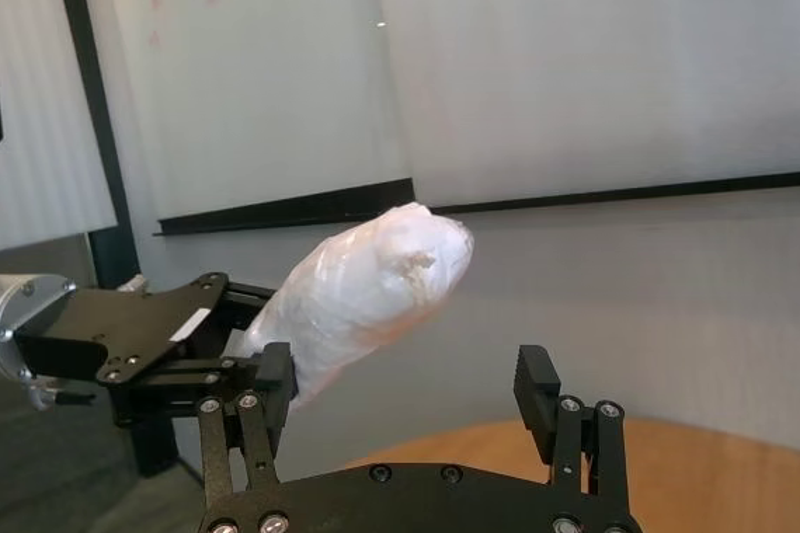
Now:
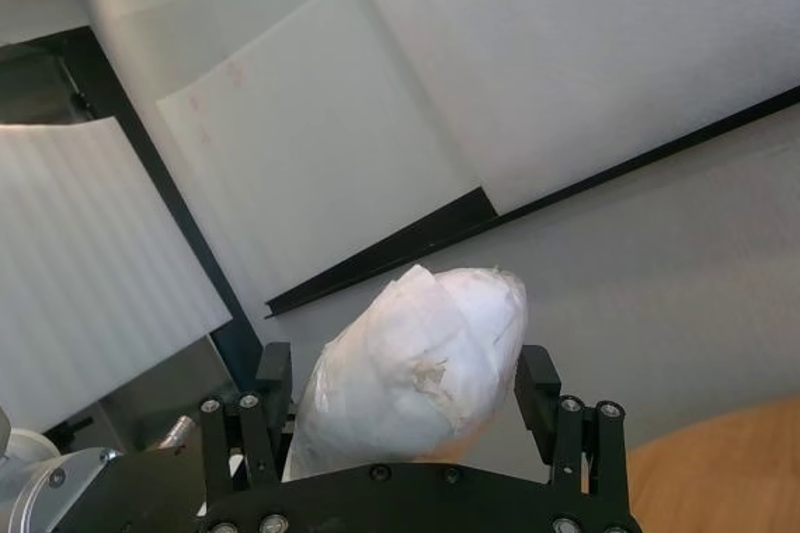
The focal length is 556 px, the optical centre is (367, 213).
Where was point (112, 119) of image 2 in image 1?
out of view
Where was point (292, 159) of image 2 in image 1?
[240, 92]
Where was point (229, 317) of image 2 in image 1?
[114, 223]
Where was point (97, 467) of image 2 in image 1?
[59, 292]
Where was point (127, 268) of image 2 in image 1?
[22, 139]
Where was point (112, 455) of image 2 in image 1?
[72, 287]
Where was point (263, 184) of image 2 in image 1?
[199, 106]
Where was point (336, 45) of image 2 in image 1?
[324, 5]
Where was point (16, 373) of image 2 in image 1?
out of view
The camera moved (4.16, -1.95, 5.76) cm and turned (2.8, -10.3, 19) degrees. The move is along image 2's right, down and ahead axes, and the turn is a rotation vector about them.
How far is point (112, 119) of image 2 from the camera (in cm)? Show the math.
Same point in image 1: out of view, so can't triangulate
Depth by eye ≈ 232.9 cm
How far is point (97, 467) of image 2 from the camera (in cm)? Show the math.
Same point in image 1: (59, 292)
Lens distortion: small
Without the rotation = (59, 292) rotated by (-2.8, 10.3, -19) degrees = (218, 388)
Disparity in x = 218 − 97 = 121 px
Pixels from centre = 218 − 367 = -149 px
Depth = (focal length × move right − pixels from centre × move ahead) ÷ disparity = (556 × 4.16 − (-149) × 5.76) ÷ 121 = (2312.96 − (-858.24)) ÷ 121 = 3171.2 ÷ 121 = 26.2 cm
